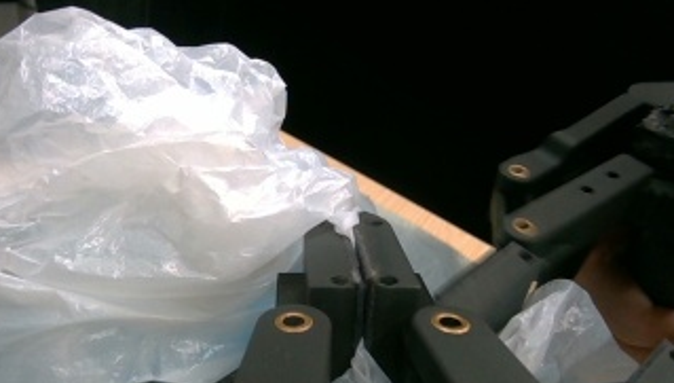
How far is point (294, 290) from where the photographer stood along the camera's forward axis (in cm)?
8.9

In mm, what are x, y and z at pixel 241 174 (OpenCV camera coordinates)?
(-28, -5, 131)

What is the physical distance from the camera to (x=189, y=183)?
124 mm

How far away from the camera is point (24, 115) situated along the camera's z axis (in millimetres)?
129

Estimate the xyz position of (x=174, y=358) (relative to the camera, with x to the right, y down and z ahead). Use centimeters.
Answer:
(-4.0, 4.1, 10.7)

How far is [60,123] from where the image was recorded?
12.9 cm

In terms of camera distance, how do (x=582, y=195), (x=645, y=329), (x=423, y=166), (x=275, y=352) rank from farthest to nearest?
(x=423, y=166) > (x=645, y=329) > (x=582, y=195) > (x=275, y=352)

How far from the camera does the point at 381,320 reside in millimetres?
83

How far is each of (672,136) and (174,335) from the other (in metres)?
0.145

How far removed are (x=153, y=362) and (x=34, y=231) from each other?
0.048 m

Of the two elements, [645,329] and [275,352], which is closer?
[275,352]

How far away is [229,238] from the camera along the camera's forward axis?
0.383 ft

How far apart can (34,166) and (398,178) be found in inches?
57.17

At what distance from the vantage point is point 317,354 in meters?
0.065

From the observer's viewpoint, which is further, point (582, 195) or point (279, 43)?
point (279, 43)

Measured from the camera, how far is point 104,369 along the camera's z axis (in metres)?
0.102

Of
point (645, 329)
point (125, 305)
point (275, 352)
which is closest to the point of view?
point (275, 352)

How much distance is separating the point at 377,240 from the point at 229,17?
1.651m

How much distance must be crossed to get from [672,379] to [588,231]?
7.0 centimetres

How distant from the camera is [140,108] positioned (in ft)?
0.463

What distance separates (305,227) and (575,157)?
3.60 inches

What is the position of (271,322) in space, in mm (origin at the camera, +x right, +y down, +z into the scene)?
(-11, 21, 72)

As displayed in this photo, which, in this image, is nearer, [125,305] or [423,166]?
[125,305]
